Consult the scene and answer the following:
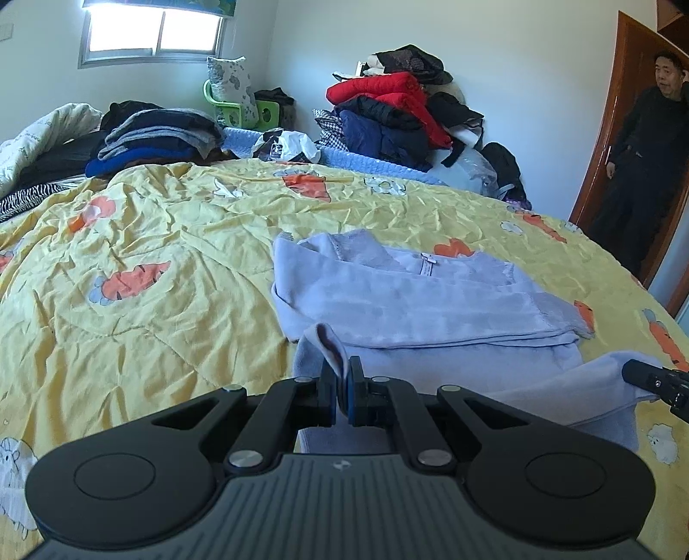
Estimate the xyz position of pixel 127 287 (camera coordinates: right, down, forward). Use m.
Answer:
(-0.212, 0.001, 0.269)

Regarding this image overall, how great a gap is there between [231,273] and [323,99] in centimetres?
235.6

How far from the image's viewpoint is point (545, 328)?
314mm

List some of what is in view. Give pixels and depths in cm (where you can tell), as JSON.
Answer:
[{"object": "yellow carrot-print quilt", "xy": [172, 257], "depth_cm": 32.0}, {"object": "wooden door", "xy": [603, 142]}]

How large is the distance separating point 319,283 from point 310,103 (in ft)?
7.955

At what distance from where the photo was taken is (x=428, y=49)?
1684 mm

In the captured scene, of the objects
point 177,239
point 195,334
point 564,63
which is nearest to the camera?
point 195,334

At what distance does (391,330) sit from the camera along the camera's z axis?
0.920 feet

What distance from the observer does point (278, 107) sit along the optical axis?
6.769 ft

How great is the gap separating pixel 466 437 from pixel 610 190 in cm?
237.5

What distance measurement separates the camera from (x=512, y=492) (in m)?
0.046

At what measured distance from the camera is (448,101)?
1502 mm

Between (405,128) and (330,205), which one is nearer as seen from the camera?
(330,205)

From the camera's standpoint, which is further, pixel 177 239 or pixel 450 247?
pixel 450 247

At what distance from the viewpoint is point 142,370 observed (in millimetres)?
200

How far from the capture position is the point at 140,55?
1.308 meters

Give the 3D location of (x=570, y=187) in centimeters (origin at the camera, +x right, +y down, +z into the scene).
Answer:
(152.8, -65.9, 167.1)

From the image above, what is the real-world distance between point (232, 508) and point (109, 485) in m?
0.027
